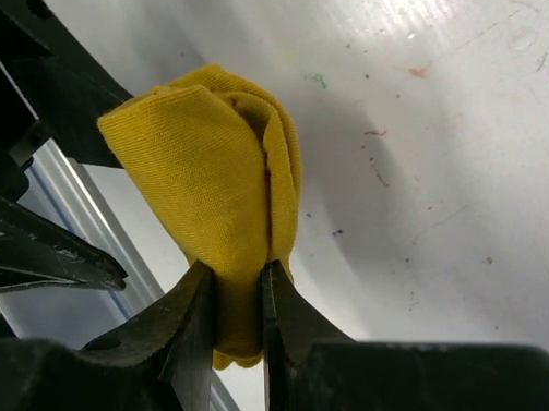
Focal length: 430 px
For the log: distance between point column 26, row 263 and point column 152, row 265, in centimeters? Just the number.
18.9
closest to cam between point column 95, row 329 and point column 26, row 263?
point column 26, row 263
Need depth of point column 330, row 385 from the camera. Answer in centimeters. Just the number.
3.2
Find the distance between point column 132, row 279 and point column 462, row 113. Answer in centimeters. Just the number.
28.7
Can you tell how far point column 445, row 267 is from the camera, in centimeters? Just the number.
17.2
